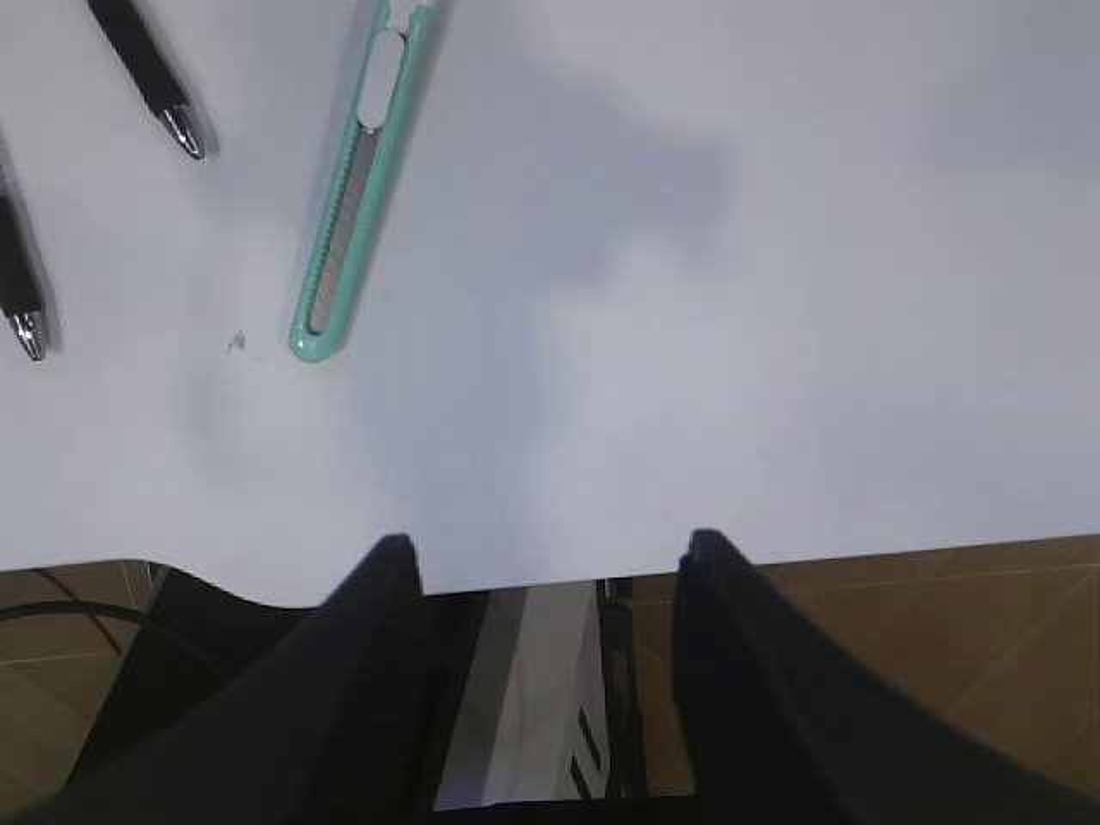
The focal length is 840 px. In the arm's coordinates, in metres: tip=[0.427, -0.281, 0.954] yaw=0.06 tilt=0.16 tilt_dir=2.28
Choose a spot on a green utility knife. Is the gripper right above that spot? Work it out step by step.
Green utility knife: pixel (349, 227)
Going straight down, the gripper lands at: (585, 312)
Gap right in the picture ≈ -0.075 m
Gap up in the picture ≈ 0.028 m
Picture right, in the arm's axes = (cos(yaw), sin(yaw)) = (cos(0.06), sin(0.06)) = (0.998, 0.060)
Picture up, in the arm's axes = (-sin(yaw), cos(yaw)) = (-0.060, 0.998)
Move = gap right * picture right + gap up * picture up = -0.075 * (0.998, 0.060) + 0.028 * (-0.060, 0.998) = (-0.077, 0.023) m
New position = tip + move = (0.427, -0.281) + (-0.077, 0.023) = (0.350, -0.258) m
Length of the move = sqrt((-0.077)^2 + 0.023^2) = 0.080 m
Lined up (within 0.02 m)? 0.080 >= 0.02, so no
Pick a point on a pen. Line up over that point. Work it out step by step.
Pen: pixel (131, 50)
Going straight down, the gripper lands at: (585, 312)
Gap right in the picture ≈ -0.140 m
Gap up in the picture ≈ 0.080 m
Picture right, in the arm's axes = (cos(yaw), sin(yaw)) = (cos(0.06), sin(0.06)) = (0.998, 0.060)
Picture up, in the arm's axes = (-sin(yaw), cos(yaw)) = (-0.060, 0.998)
Move = gap right * picture right + gap up * picture up = -0.140 * (0.998, 0.060) + 0.080 * (-0.060, 0.998) = (-0.145, 0.071) m
New position = tip + move = (0.427, -0.281) + (-0.145, 0.071) = (0.282, -0.210) m
Length of the move = sqrt((-0.145)^2 + 0.071^2) = 0.161 m
Lined up before moving (within 0.02 m)? 0.161 >= 0.02, so no
